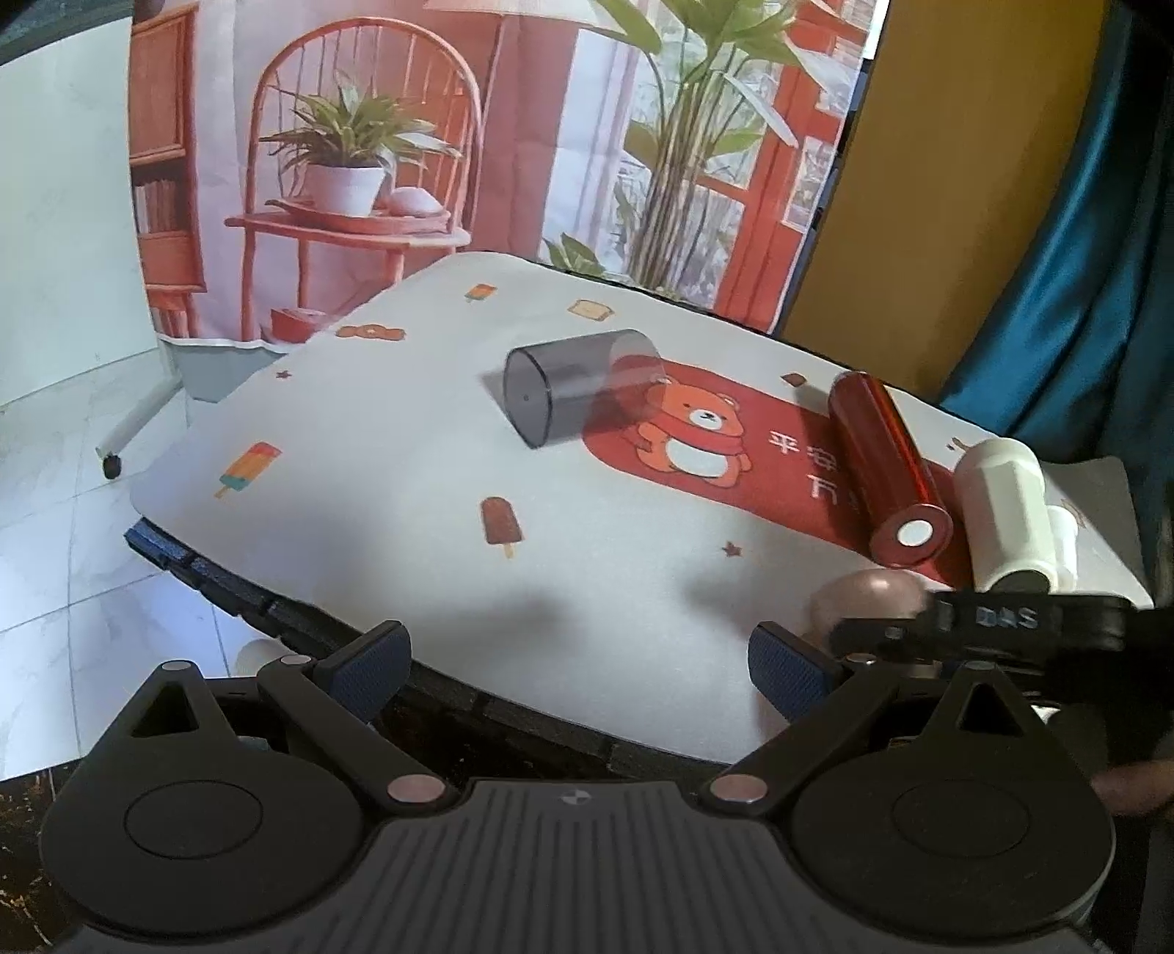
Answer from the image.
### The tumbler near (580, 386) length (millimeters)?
Approximately 115 millimeters

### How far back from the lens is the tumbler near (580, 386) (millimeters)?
Approximately 344 millimeters

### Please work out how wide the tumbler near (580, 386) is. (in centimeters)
Approximately 6.5 centimeters

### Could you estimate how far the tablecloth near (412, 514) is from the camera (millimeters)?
Approximately 303 millimeters

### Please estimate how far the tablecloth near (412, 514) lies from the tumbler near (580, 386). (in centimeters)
Approximately 13.2 centimeters

